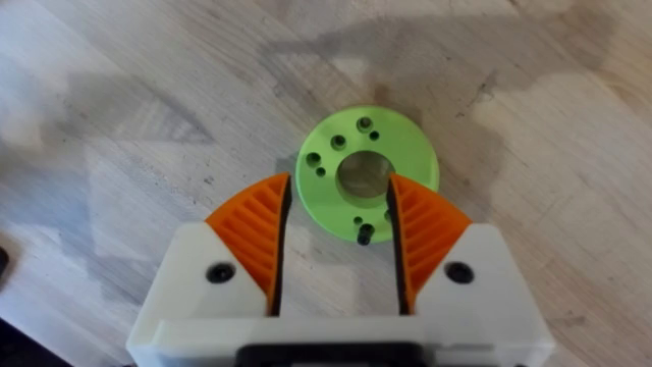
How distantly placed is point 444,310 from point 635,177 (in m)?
0.208

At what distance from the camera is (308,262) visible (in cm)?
27.9

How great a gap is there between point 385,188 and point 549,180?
10.4cm

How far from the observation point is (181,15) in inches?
9.21

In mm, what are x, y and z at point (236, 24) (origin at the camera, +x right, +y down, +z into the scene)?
(-58, -95, 232)

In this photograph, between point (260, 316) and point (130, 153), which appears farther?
point (130, 153)

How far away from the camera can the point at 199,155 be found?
262mm

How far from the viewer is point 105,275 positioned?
30.7 centimetres

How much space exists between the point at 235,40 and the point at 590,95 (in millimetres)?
218

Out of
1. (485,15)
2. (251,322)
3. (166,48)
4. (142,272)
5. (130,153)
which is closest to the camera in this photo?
(251,322)

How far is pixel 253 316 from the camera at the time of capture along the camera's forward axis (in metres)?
0.100

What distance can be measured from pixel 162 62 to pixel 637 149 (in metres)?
0.304

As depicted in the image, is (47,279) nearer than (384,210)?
No

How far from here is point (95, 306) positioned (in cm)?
32.0

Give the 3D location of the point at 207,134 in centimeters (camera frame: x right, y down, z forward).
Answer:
(-8.5, -3.0, 25.6)

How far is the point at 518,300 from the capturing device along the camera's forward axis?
105mm

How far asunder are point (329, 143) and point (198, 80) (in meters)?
0.098

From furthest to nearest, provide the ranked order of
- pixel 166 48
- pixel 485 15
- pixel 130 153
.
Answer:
pixel 130 153 → pixel 166 48 → pixel 485 15

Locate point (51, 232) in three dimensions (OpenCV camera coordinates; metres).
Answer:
(-0.225, 0.044, 0.301)

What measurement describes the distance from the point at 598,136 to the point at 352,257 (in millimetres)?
176

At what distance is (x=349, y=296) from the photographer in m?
0.284

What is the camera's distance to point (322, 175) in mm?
238

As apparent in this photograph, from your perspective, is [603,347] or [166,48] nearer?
[166,48]
